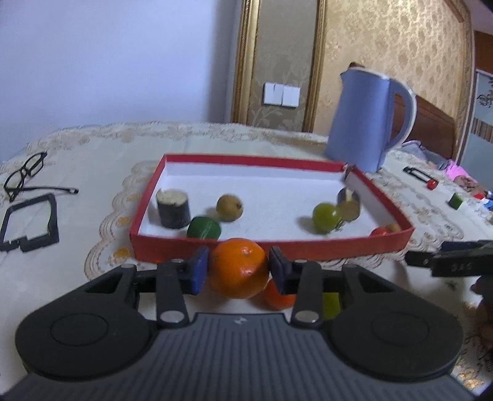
### Making a two-panel strip of the small brown fruit near 228,208 and the green tomato near 326,216 arranged as they are in the photo, which panel goes on the right, the small brown fruit near 228,208 or the green tomato near 326,216?
the green tomato

### Suppose the blue kettle was accidentally set down in the orange near 238,266's spot. To return it, should it go left or right in this view?
right

### Scanning the photo from the right edge inward, does the blue kettle show up later than the orange near 238,266?
no

### Which direction, left or right, in the image should the small brown fruit near 228,208 be carried to place it onto the green tomato near 326,216?
right

### If a ripple spread out evenly in all directions from the camera, which object would it pass second, the blue kettle or the small brown fruit near 228,208?
the blue kettle

